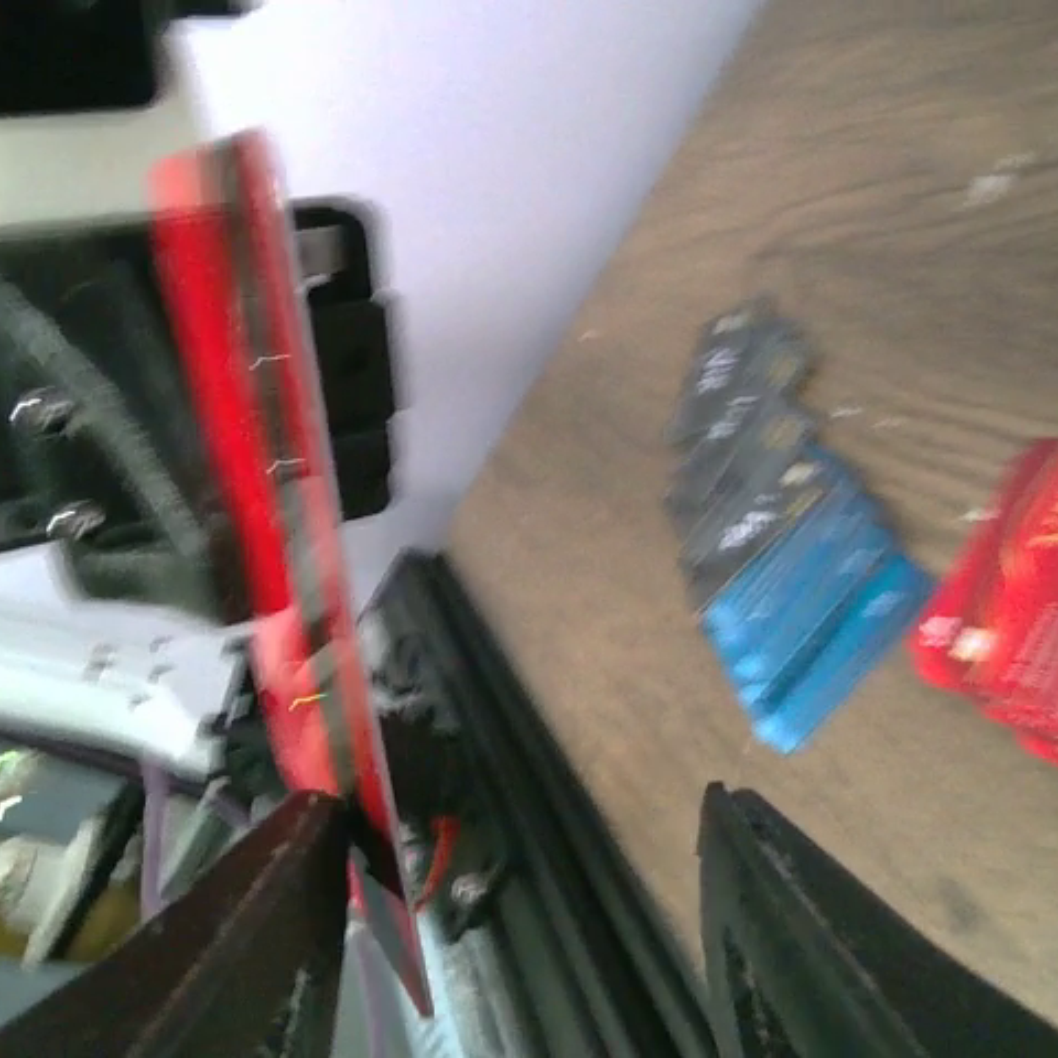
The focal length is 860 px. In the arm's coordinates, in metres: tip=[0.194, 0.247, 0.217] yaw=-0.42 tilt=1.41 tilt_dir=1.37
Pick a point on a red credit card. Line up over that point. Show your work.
Red credit card: at (946, 629)
Going straight down, the gripper lands at: (523, 839)
Gap right in the picture ≈ -0.014 m (measured in the arm's xy plane; from this camera angle, the point appears right of the landing spot)
Gap up in the picture ≈ 0.150 m
Picture right, in the arm's axes = (cos(yaw), sin(yaw)) = (cos(-0.42), sin(-0.42)) = (0.913, -0.408)
Picture up, in the arm's axes = (-sin(yaw), cos(yaw)) = (0.408, 0.913)
Move = gap right × picture right + gap up × picture up = -0.014 × (0.913, -0.408) + 0.150 × (0.408, 0.913) = (0.048, 0.143) m
Target = tip + move = (0.194, 0.247) + (0.048, 0.143) = (0.242, 0.390) m
Length of the move = √(0.048² + 0.143²) = 0.151 m
Lined up before the move (within 0.02 m)? 0.151 ≥ 0.02, so no
